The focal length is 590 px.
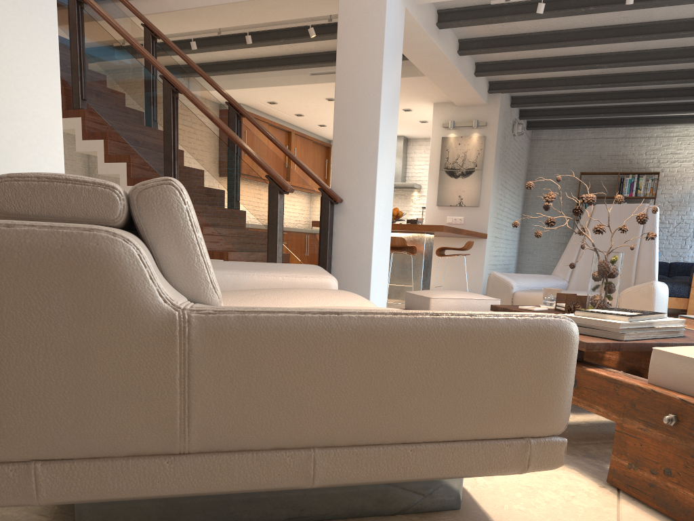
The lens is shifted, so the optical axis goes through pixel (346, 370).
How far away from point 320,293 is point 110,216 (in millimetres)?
1369

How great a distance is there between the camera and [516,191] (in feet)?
35.3

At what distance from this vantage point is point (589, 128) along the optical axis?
1107 centimetres

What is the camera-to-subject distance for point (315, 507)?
137 centimetres

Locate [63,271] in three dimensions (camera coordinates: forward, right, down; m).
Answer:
(0.89, -0.43, -0.15)

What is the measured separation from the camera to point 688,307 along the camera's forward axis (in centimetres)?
681

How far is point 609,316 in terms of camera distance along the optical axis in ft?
6.23

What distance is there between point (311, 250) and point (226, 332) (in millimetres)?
4629

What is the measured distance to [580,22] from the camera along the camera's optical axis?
20.3ft

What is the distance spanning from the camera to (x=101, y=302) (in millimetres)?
918

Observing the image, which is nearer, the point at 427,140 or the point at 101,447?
the point at 101,447

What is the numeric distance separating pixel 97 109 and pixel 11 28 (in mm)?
3406

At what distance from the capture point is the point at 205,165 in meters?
4.76

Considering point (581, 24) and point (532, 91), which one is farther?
point (532, 91)

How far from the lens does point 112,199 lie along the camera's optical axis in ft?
3.68

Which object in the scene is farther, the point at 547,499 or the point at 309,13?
the point at 309,13

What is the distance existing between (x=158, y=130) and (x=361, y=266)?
80.5 inches

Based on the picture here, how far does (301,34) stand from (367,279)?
3.36 metres

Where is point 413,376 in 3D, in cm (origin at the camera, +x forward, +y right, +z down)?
(109, 12, 1)

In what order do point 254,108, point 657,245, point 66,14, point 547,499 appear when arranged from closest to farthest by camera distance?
1. point 547,499
2. point 657,245
3. point 66,14
4. point 254,108

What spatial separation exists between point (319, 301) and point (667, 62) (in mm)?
6792

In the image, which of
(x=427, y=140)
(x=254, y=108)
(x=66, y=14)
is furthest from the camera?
(x=427, y=140)

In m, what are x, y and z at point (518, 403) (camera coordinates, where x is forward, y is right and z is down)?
(1.16, 0.34, 0.06)
